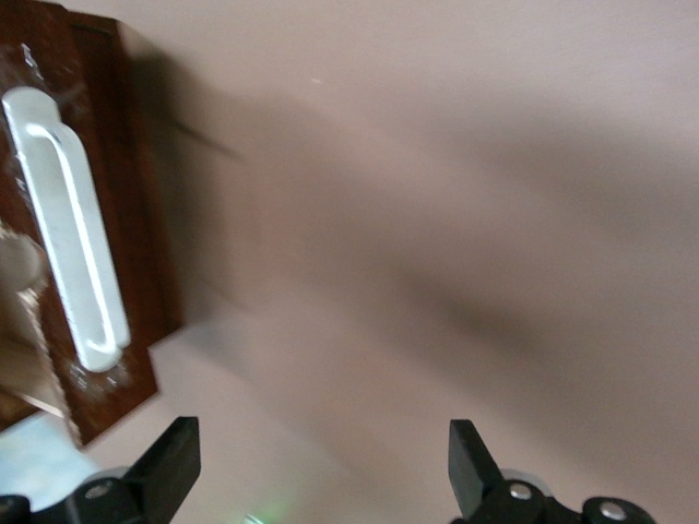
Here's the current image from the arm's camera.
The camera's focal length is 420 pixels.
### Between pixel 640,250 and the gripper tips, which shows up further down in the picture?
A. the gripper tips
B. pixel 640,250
A

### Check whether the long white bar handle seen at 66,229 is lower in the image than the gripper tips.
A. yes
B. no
B

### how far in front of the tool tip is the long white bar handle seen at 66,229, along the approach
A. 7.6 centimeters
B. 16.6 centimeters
B

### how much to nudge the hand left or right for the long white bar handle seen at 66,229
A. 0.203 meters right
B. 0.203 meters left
B

